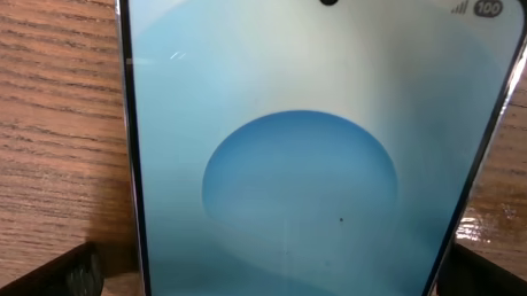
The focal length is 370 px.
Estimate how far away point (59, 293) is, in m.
0.076
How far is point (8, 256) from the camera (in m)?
0.097
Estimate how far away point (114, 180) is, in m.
0.086
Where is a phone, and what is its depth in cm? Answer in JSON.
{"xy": [323, 69], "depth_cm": 6.7}
